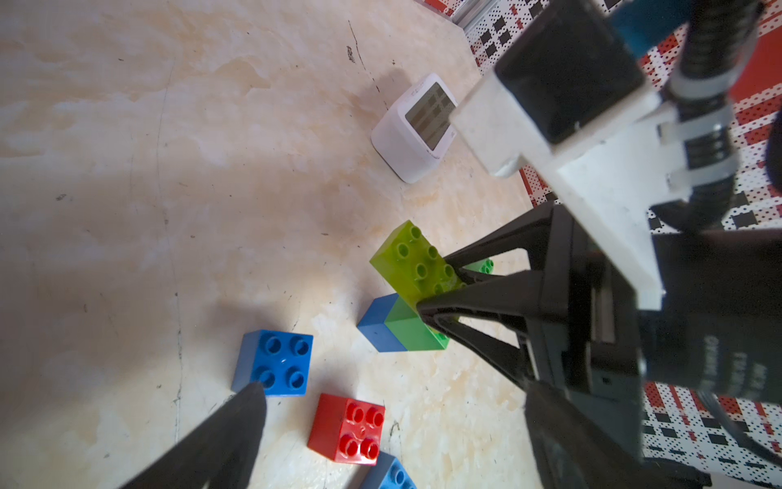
Prompt: Would going 10 cm forward take the gripper's fingertips beyond the green brick at (419, 338)?
a: Yes
b: No
Response: a

Prompt: From the camera's view, is the blue brick at (373, 328) to the right of my hand?
a: No
b: Yes
Response: a

Prompt: For the gripper to distance itself from the green brick at (419, 338), does it need to move left or right?
a: right
b: left
Response: b

Prompt: Would the fingertips move past the blue brick at (373, 328) with the gripper advancing 20 cm?
a: No
b: Yes
Response: b

